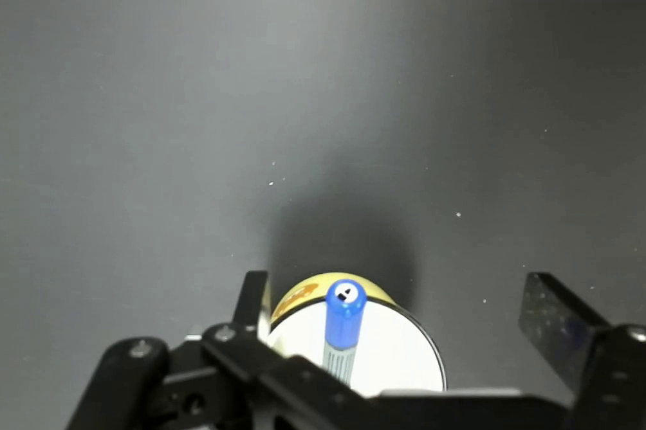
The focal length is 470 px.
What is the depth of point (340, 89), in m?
0.30
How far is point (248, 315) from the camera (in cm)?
12.7
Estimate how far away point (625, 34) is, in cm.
29.6
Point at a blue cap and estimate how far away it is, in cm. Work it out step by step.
Position in the image: (346, 297)
Opposite edges: (326, 313), (362, 314)
Apparent size = √((362 − 326)² + (314 − 313)²) = 36 px
Actual size ≈ 1.6 cm
Depth = focal length × actual size ÷ apparent size = 470 × 1.6 ÷ 36 = 20.9 cm
